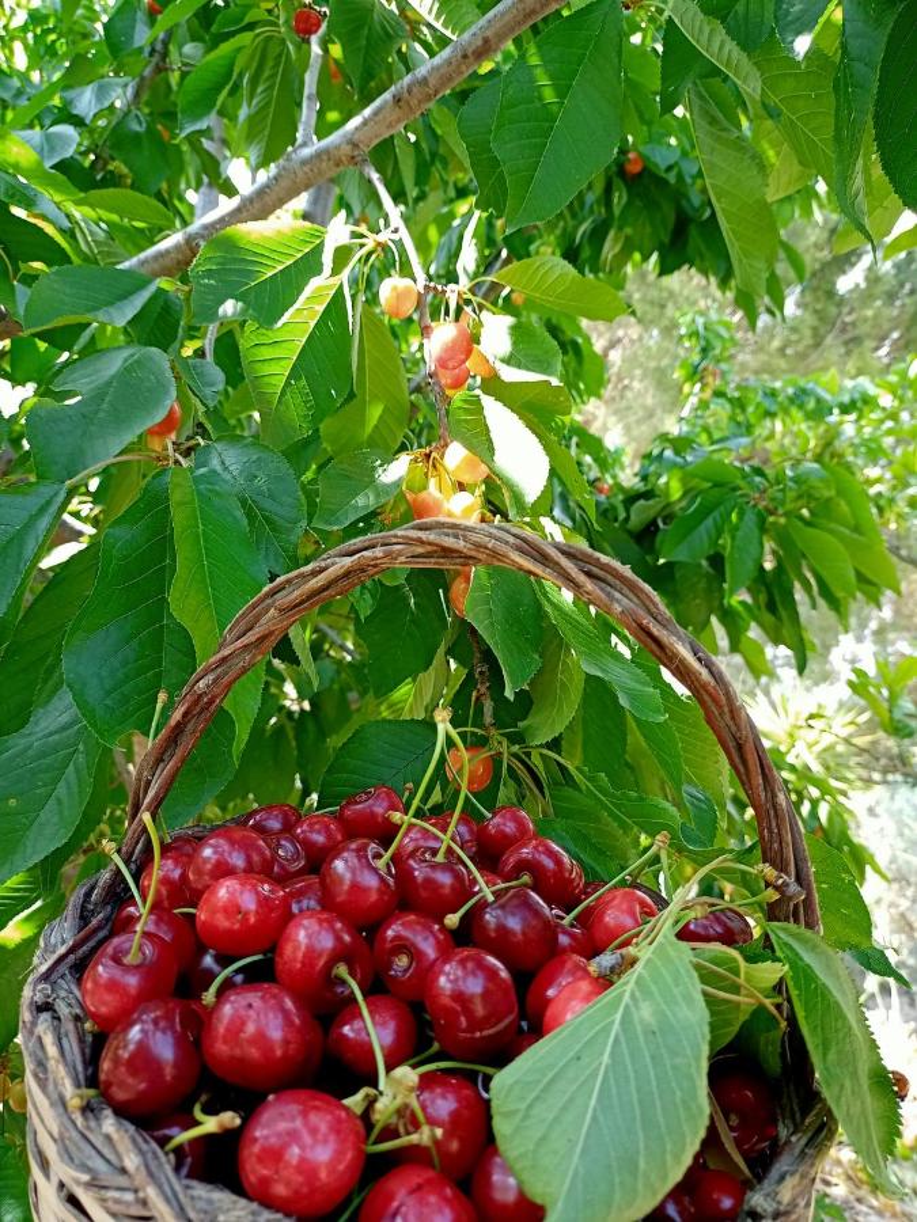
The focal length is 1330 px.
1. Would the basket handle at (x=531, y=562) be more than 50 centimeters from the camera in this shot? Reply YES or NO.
NO
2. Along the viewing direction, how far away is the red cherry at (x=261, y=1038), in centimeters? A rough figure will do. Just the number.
29
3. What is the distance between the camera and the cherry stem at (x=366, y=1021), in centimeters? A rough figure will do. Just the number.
29
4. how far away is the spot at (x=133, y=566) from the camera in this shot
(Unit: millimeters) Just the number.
363
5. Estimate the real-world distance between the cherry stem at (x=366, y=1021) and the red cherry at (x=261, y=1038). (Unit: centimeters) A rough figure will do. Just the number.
2
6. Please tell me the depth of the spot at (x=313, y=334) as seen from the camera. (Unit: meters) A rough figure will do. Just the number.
0.43
